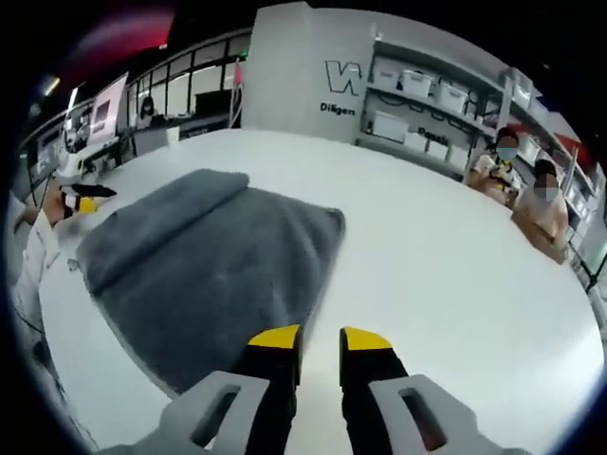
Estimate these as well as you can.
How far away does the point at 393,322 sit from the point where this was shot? 19 cm
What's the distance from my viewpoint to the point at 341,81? 199 cm
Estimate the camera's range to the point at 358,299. 21 cm
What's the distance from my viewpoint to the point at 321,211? 33 cm
